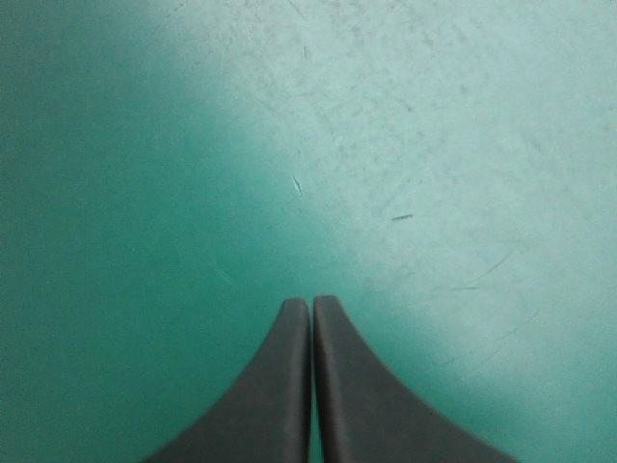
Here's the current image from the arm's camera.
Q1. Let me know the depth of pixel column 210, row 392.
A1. Estimated at 20.5 cm.

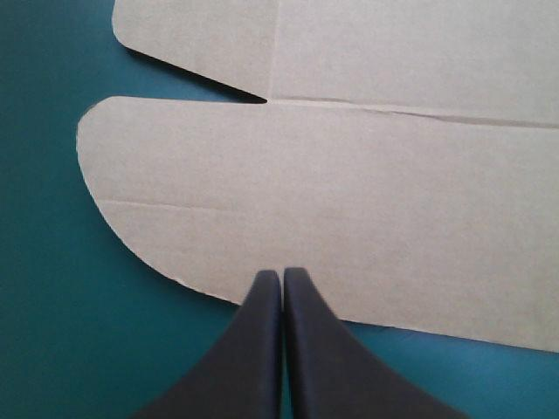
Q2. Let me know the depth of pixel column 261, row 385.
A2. Estimated at 6.6 cm.

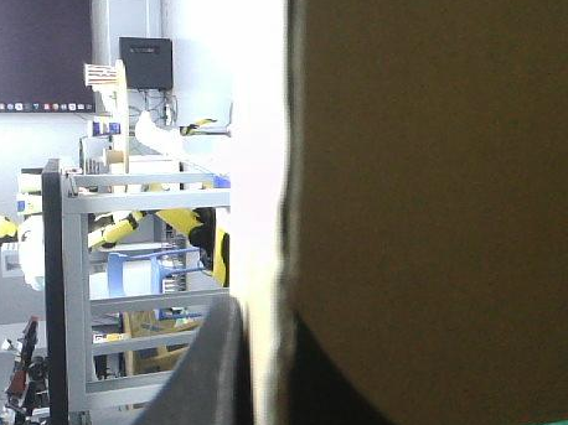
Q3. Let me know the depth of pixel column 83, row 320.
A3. Estimated at 174.0 cm.

